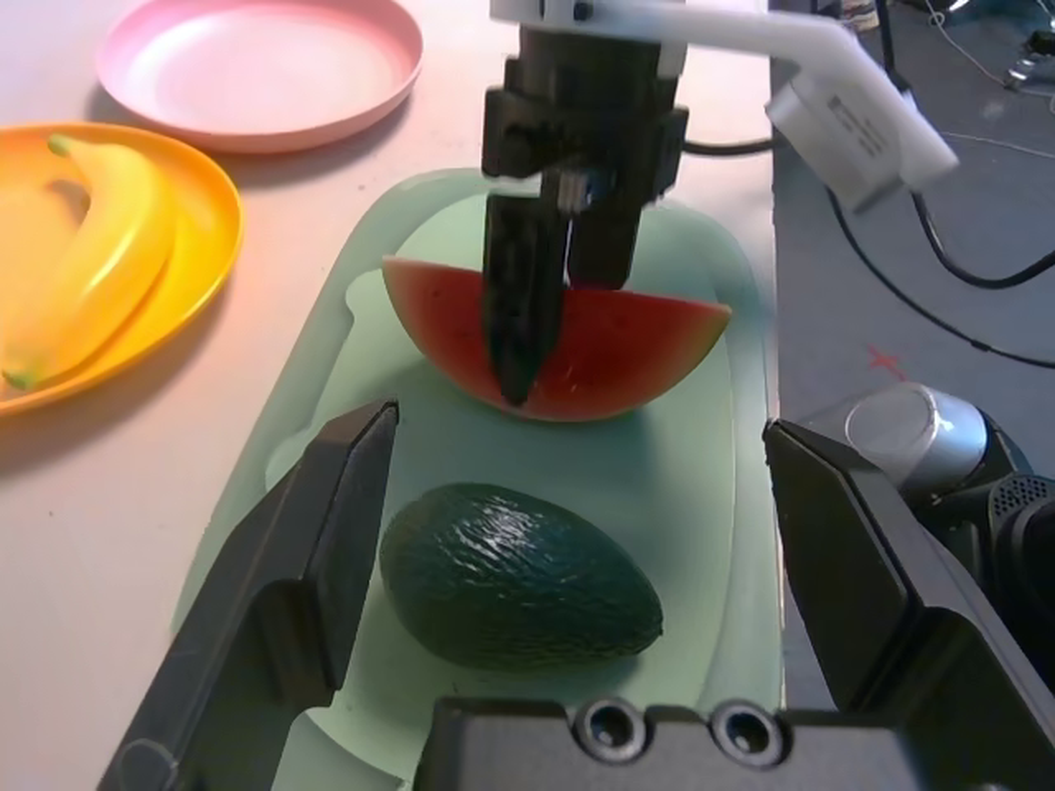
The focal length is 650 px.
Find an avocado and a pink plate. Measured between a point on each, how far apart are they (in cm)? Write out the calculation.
Avocado: pixel (503, 580), depth ≈ 16.2 cm
Pink plate: pixel (233, 74), depth ≈ 40.8 cm
Gap in the image plane ≈ 30.8 cm
Depth gap = 40.8 − 16.2 = 24.6 cm
Total distance = √(gap in the image plane² + depth gap²) = √(30.8² + 24.6²) = 39.4 cm
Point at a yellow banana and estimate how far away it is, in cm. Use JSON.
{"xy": [116, 256], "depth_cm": 27.2}
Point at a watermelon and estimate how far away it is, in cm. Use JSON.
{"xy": [628, 345], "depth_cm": 20.9}
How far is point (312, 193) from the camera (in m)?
0.349
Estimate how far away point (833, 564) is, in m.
0.098
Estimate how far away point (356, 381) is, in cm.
26.9
